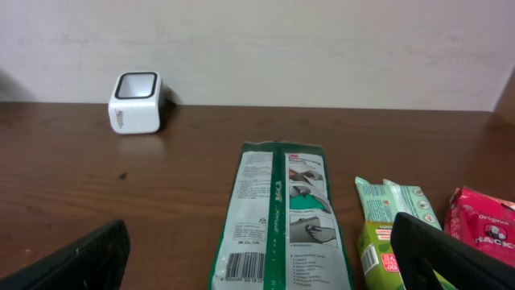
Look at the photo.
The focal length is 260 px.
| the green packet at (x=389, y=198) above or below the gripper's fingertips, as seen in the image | above |
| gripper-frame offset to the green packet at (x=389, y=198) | right: 163 mm / down: 123 mm / forward: 192 mm |
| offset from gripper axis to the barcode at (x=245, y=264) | left: 10 mm / down: 140 mm |
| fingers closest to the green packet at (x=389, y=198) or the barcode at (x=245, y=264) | barcode |
